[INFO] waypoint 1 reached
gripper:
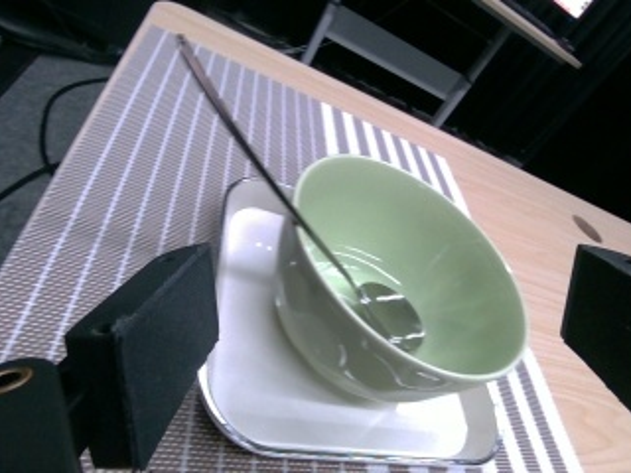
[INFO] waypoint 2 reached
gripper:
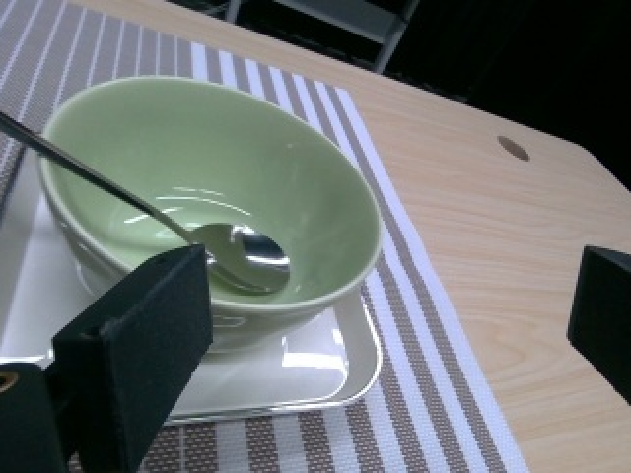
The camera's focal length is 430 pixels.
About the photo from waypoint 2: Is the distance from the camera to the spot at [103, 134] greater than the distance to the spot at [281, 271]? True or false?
false
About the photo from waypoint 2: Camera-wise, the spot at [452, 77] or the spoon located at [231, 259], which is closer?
The spoon located at [231, 259].
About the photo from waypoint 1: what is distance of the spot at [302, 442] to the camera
The depth is 176 mm.
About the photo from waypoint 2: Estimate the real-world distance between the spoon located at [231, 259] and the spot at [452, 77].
2721 mm
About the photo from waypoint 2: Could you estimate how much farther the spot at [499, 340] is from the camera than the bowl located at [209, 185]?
46 mm more distance.
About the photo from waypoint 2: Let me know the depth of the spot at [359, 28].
2003 mm from the camera.
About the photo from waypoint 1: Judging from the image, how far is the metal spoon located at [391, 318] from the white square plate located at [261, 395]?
Estimated: 76 mm.
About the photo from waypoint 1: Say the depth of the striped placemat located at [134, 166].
The camera is 241 mm from the striped placemat located at [134, 166].
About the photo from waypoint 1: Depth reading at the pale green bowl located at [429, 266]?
Approximately 240 mm.
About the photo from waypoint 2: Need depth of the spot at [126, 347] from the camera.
64 mm.
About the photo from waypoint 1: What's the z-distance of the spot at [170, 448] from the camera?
Looks like 156 mm.
